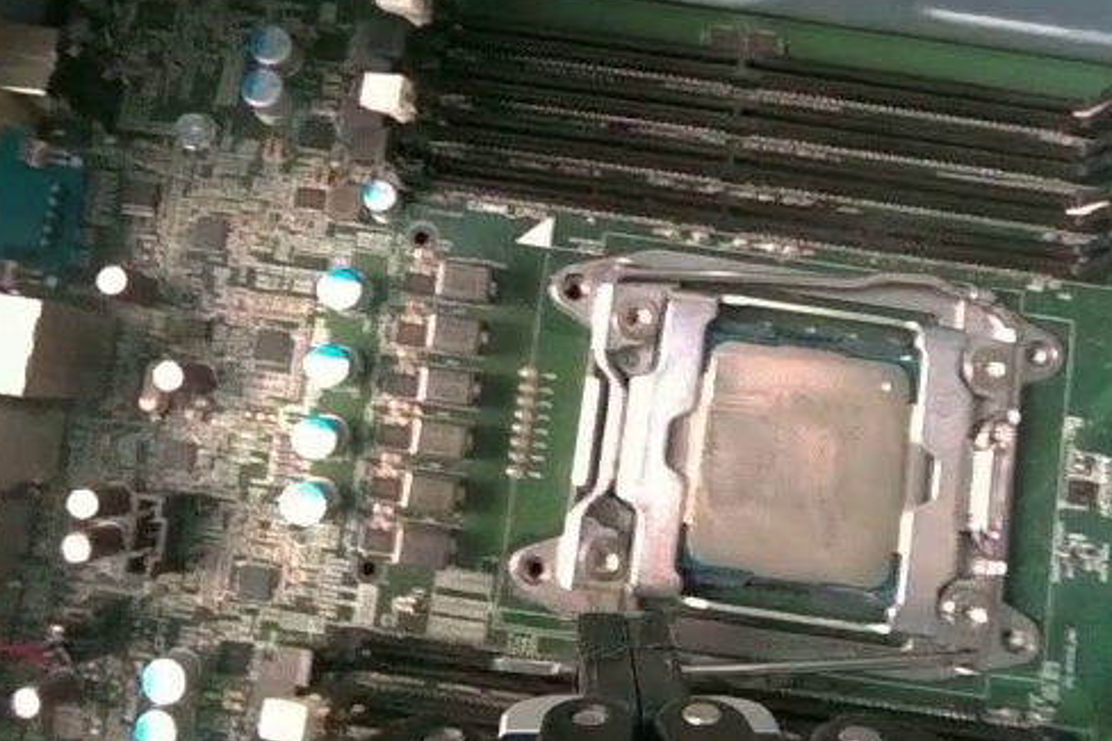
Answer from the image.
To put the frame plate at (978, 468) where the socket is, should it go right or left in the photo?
left
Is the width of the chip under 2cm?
no
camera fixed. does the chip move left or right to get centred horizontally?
left
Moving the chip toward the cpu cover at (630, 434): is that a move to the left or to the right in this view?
left
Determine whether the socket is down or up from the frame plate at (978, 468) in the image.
up
